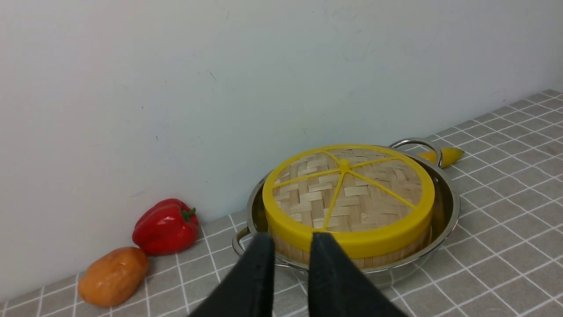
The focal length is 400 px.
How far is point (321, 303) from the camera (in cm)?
9.5
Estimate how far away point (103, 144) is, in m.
0.542
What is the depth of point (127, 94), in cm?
52.8
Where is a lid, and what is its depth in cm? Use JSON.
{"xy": [376, 216], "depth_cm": 45.3}
